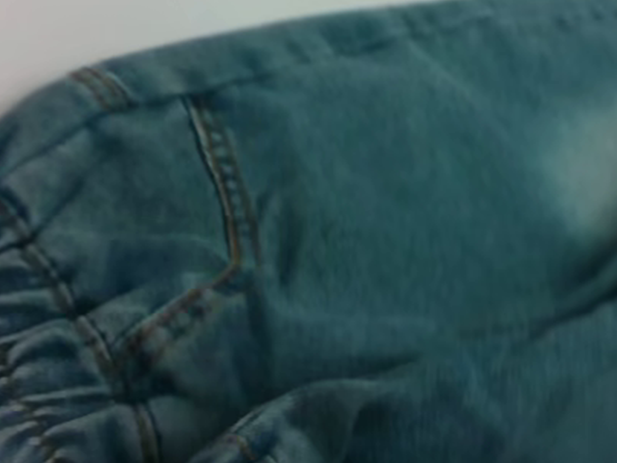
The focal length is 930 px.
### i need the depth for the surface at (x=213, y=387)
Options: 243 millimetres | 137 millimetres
243 millimetres

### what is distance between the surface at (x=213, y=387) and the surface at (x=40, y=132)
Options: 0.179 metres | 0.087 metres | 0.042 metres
0.087 metres

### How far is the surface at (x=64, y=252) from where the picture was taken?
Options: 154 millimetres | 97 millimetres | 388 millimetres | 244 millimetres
244 millimetres

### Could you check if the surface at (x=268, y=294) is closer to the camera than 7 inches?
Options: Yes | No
No

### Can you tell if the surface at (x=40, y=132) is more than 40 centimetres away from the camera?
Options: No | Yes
No

